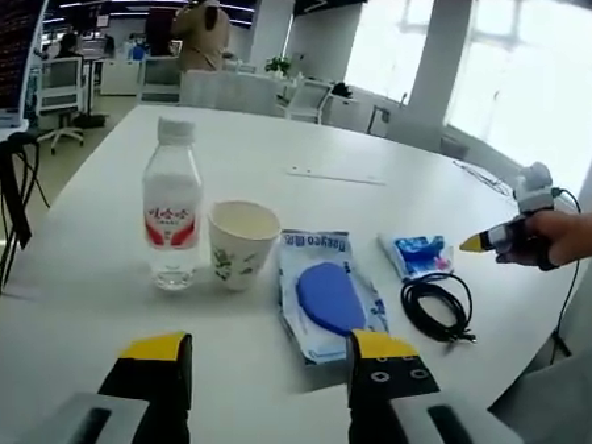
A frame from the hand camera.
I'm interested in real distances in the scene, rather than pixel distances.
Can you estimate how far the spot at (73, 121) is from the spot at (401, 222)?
3.6 meters

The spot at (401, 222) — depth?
0.6 meters

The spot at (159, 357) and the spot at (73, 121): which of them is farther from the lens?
the spot at (73, 121)

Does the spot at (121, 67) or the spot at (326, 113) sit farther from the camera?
the spot at (121, 67)

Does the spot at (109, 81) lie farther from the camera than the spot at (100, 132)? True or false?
true

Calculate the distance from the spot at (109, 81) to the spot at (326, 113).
4.3 meters

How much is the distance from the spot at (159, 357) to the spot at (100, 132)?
3.5 meters

